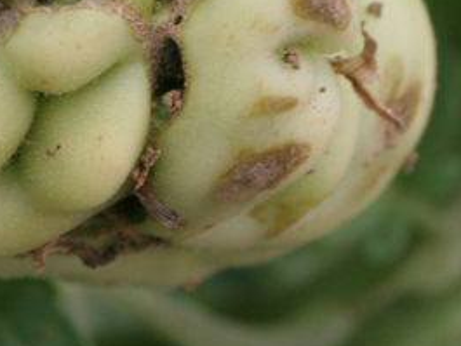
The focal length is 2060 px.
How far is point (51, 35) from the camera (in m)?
0.224
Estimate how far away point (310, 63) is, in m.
0.232
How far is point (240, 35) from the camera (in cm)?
22.6
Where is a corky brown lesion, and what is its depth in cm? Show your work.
Pixel: (260, 173)
Endpoints: (213, 195), (308, 146)
Span in the image = √((308 − 213)² + (195 − 146)²) = 107 px
Physical span ≈ 1.2 cm
Distance = focal length × physical span / span in the image = 2060 × 1.2 / 107 = 23.1 cm
